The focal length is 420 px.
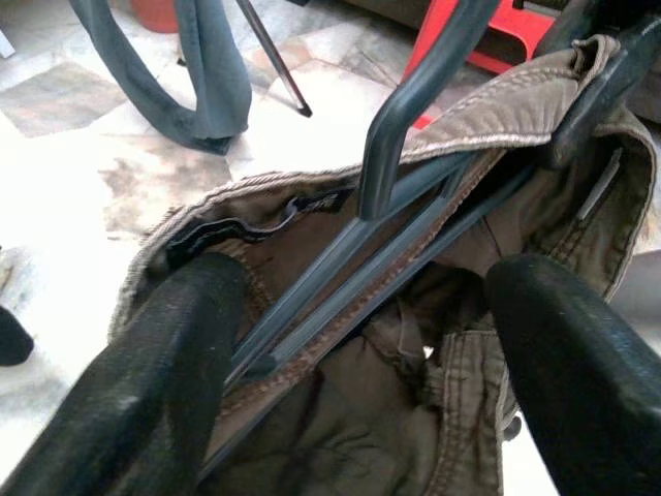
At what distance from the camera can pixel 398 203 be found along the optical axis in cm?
11.0

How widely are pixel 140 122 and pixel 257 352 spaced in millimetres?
1134

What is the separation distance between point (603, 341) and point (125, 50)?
1.01 meters

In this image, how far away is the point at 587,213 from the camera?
7.92 inches

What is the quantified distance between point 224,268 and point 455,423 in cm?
16.2

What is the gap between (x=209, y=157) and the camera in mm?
1058

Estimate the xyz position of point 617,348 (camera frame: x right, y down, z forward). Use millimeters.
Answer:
(44, 16, 62)

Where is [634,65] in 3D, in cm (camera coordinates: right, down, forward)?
(12.3, -7.1, 16.6)

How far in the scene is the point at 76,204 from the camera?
96.0 cm

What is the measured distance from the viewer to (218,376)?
0.07m

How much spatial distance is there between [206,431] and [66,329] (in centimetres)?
93.4

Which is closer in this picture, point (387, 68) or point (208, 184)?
point (208, 184)

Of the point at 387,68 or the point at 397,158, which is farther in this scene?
the point at 387,68

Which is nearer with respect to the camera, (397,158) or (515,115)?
(397,158)

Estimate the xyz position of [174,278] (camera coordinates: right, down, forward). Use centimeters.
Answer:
(-3.0, 0.7, 7.8)

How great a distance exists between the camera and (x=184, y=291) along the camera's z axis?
74 millimetres

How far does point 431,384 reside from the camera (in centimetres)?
21.5

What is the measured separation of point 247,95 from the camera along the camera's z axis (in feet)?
2.83

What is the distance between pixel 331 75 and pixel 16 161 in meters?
0.86

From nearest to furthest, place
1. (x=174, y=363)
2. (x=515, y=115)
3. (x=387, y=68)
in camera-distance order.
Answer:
(x=174, y=363)
(x=515, y=115)
(x=387, y=68)

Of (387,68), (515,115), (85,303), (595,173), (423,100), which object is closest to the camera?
(423,100)

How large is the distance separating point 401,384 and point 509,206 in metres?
0.11

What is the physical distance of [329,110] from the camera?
1181 mm
